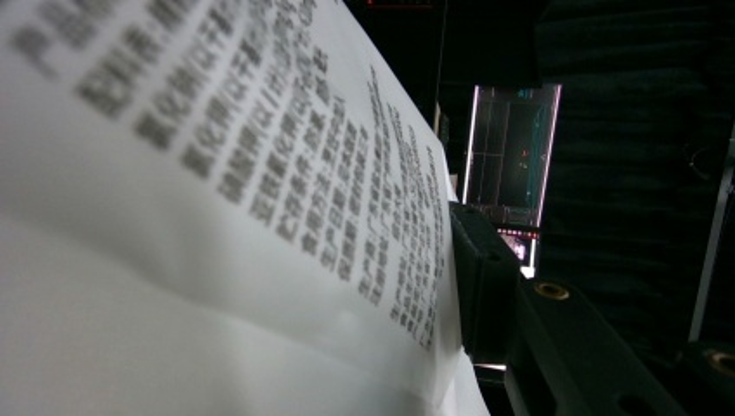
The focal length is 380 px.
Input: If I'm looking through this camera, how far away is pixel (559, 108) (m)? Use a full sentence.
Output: Pixel (559, 108) has a depth from the camera of 2.38 meters.
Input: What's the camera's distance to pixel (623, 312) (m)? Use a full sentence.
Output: The range from the camera to pixel (623, 312) is 2.45 meters.
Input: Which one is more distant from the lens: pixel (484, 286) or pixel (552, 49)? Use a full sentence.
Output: Out of pixel (484, 286) and pixel (552, 49), the one further from the camera is pixel (552, 49).
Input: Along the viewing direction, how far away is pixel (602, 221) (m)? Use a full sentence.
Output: The depth at pixel (602, 221) is 2.41 meters.
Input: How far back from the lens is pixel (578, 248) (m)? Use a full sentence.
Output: Seen from the camera, pixel (578, 248) lies at a depth of 2.45 meters.
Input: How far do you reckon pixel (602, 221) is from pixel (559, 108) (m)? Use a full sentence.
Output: A string stretched from pixel (602, 221) to pixel (559, 108) would measure 0.78 meters.
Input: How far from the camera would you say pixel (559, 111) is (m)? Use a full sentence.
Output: Looking through the camera, pixel (559, 111) is about 2.38 meters away.
